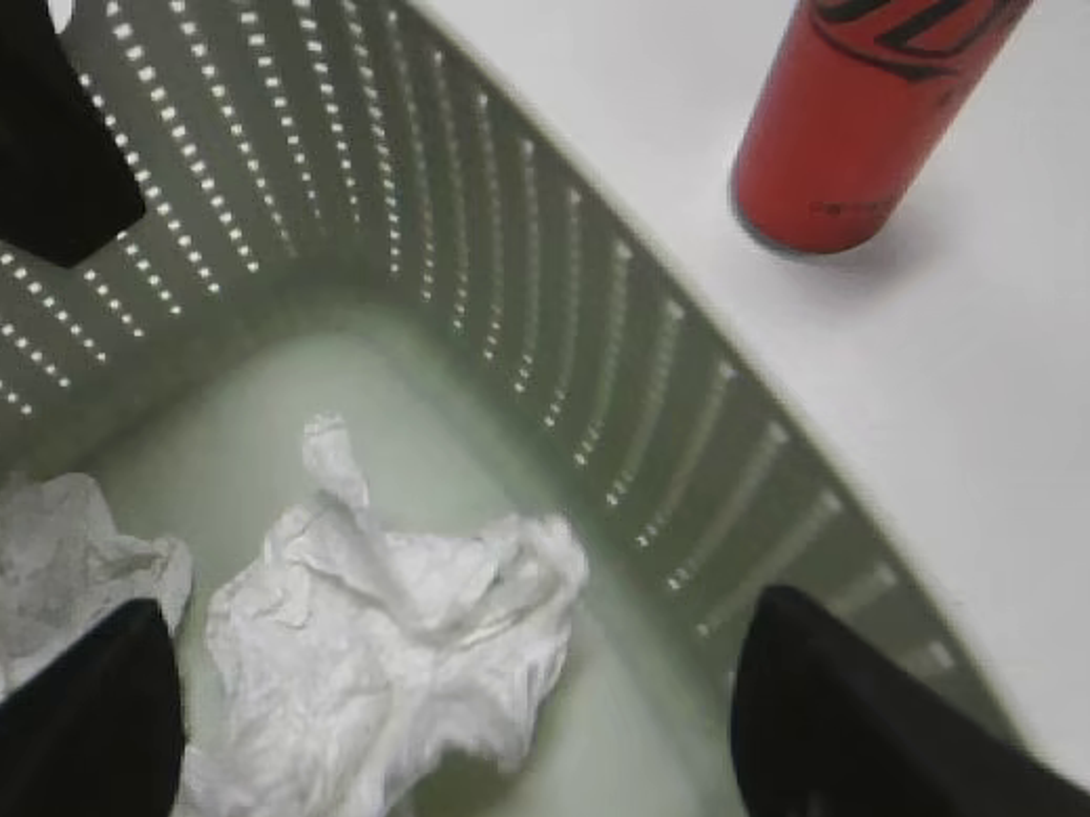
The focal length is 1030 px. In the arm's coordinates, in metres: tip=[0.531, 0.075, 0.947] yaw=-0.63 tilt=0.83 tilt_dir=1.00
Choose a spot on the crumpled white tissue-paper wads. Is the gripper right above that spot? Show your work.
Crumpled white tissue-paper wads: pixel (366, 694)
Where the gripper would land: (493, 808)
Error right in the picture ≈ -0.029 m
Error up in the picture ≈ 0.022 m
Picture right, in the arm's axes = (cos(yaw), sin(yaw)) = (cos(-0.63), sin(-0.63)) = (0.808, -0.589)
Picture up, in the arm's axes = (-sin(yaw), cos(yaw)) = (0.589, 0.808)
Move = error right · picture right + error up · picture up = -0.029 · (0.808, -0.589) + 0.022 · (0.589, 0.808) = (-0.010, 0.035) m
Goal = tip + move = (0.531, 0.075) + (-0.010, 0.035) = (0.521, 0.110) m
Length of the move = √((-0.010)² + 0.035²) = 0.036 m
Lined up (within 0.02 m)? 0.036 ≥ 0.02, so no
